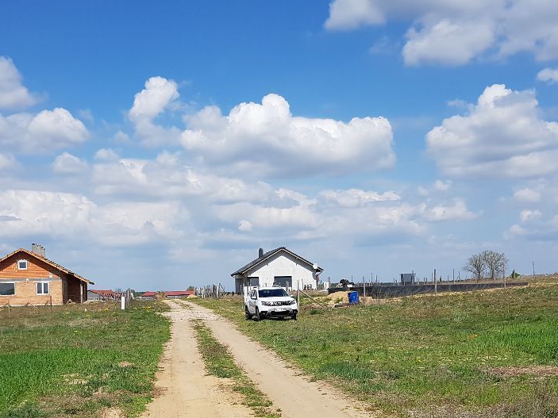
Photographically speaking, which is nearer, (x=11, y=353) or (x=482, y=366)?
(x=482, y=366)

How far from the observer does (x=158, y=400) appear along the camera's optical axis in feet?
49.1

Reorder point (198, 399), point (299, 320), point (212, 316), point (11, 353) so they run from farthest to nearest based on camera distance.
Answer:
point (212, 316)
point (299, 320)
point (11, 353)
point (198, 399)

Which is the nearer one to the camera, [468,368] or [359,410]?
[359,410]

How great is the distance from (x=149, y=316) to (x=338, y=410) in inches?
1517

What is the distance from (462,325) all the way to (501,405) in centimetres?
1997

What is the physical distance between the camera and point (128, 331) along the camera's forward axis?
36.2 meters

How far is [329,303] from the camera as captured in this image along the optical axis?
58408mm

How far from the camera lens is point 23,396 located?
15.2m

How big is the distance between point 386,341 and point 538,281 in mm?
41742

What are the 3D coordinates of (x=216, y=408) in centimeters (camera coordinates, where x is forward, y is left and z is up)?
(1388, 133, -425)

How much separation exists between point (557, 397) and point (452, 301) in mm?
31657

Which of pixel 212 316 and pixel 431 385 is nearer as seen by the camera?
pixel 431 385

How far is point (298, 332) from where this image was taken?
103ft

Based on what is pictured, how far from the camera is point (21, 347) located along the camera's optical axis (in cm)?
3037

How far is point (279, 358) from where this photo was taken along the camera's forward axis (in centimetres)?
2257

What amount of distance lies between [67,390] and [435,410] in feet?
29.5

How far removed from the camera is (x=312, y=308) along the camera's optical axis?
50.6 meters

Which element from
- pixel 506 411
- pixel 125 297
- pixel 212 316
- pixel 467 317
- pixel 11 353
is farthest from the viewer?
pixel 125 297

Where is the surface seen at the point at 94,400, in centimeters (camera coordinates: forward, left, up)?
(1479, 424, -439)

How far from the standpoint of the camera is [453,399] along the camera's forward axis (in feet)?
44.8

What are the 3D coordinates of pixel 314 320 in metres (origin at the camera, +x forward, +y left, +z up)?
(39.74, -2.11, -6.74)

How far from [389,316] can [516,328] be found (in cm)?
1140
